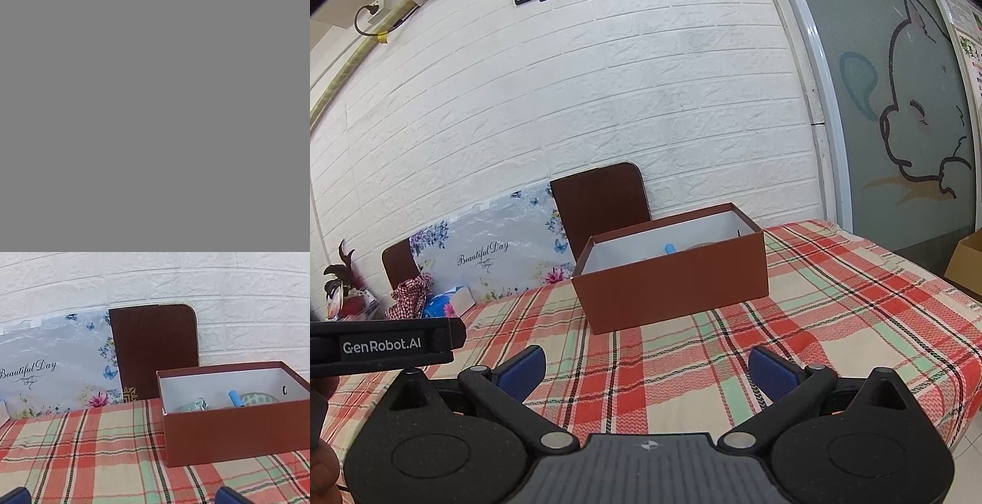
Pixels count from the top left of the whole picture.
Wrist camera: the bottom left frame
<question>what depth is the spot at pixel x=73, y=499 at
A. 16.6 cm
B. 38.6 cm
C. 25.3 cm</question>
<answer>B</answer>
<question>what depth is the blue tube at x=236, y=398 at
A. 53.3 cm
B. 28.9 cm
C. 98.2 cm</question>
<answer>A</answer>
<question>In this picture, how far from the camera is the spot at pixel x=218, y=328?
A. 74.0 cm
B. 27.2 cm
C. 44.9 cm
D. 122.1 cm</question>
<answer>A</answer>
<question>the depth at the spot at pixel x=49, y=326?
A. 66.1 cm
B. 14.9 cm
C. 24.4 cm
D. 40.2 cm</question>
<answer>A</answer>
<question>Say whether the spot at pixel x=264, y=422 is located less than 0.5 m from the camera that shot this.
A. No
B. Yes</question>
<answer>B</answer>
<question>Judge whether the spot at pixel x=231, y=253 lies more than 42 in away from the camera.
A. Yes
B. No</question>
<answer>B</answer>
